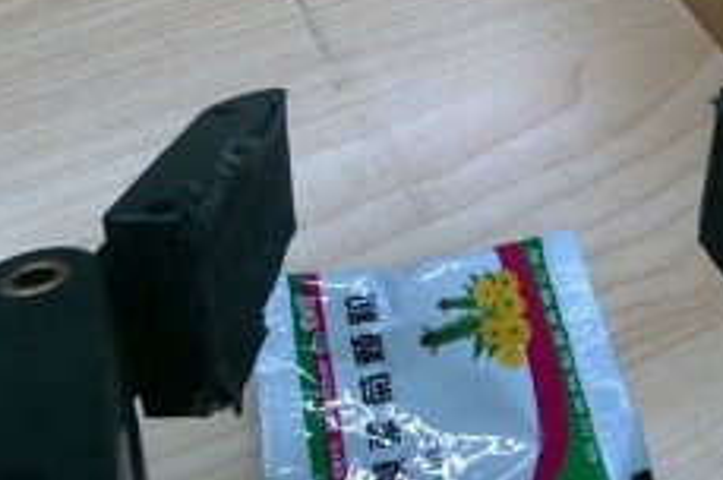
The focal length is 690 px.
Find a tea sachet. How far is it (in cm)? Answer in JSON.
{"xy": [449, 393], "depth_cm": 14.9}
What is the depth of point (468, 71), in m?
0.20
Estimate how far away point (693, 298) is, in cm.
17.5
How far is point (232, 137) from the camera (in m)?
0.09
